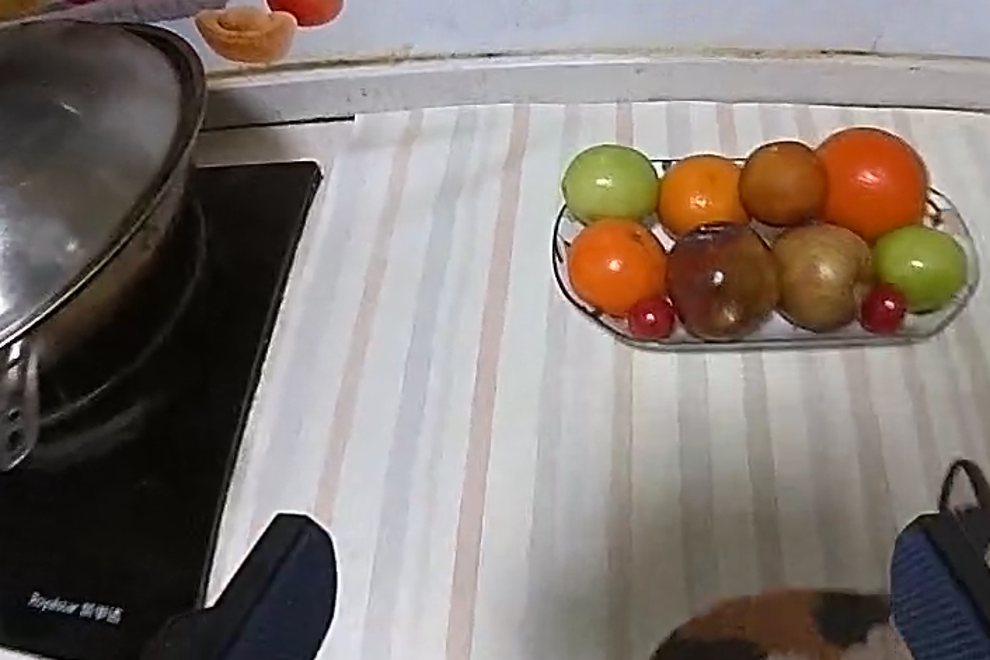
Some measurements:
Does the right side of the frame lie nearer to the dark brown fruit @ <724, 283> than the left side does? yes
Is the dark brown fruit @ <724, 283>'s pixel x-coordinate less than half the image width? no
